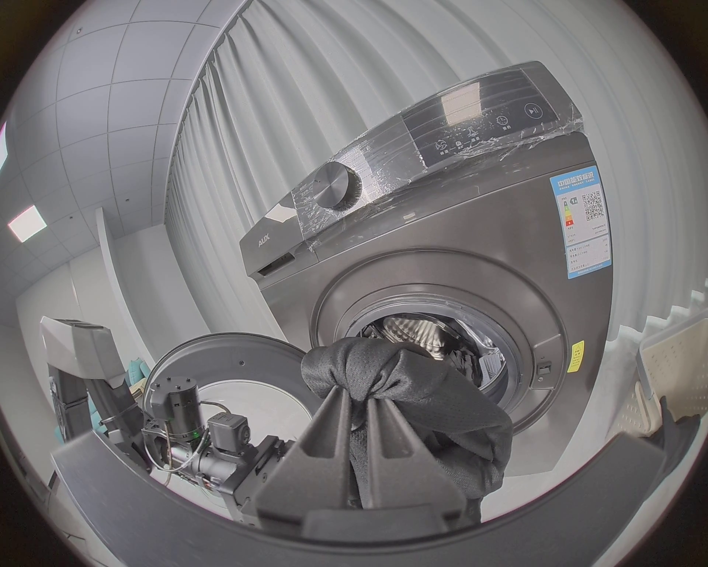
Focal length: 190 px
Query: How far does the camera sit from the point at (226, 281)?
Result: Around 176.8 centimeters.
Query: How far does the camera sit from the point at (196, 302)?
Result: Around 301.0 centimeters.
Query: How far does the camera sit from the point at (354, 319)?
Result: Around 31.5 centimeters.
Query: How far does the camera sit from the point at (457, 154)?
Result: Around 15.2 centimeters.
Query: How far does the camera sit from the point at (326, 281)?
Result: Around 30.7 centimeters.
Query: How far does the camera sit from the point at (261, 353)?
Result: Around 32.2 centimeters.
